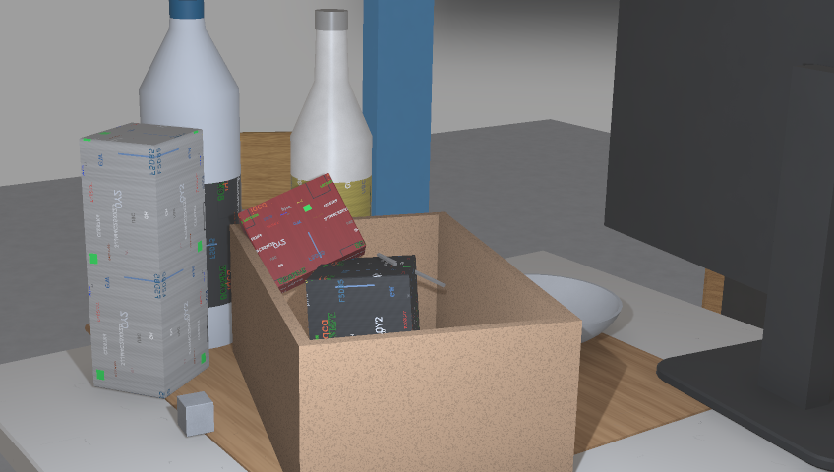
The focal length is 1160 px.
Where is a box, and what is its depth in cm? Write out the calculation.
Pixel: (302, 231)
Edge pixels: (258, 254), (348, 211)
Apparent size = √((348 - 258)² + (254 - 211)²) = 100 px
Real size ≈ 8.4 cm
Distance = focal length × real size / apparent size = 1160 × 8.4 / 100 = 97.4 cm
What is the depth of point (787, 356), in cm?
94.6
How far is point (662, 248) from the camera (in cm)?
111.6
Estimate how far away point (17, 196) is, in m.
5.19
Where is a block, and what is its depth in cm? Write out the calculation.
Pixel: (195, 413)
Edge pixels: (193, 393), (197, 433)
Apparent size = √((197 - 193)² + (433 - 393)²) = 40 px
Real size ≈ 3.1 cm
Distance = focal length × real size / apparent size = 1160 × 3.1 / 40 = 89.9 cm
